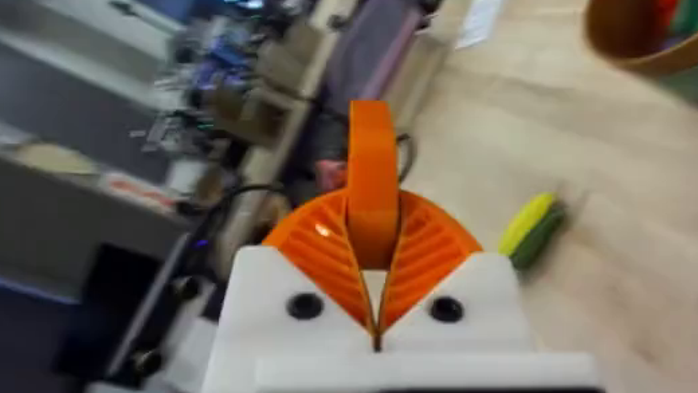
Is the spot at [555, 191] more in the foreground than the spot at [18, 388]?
yes

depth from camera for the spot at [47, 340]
Depth: 2.74 metres.

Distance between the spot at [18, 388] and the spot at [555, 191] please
Estimated: 2.76 metres.

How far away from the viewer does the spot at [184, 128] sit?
Its depth is about 4.31 metres.

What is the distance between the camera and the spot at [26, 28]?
It's 4.57 metres away.

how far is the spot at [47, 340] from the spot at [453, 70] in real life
~2.83 metres

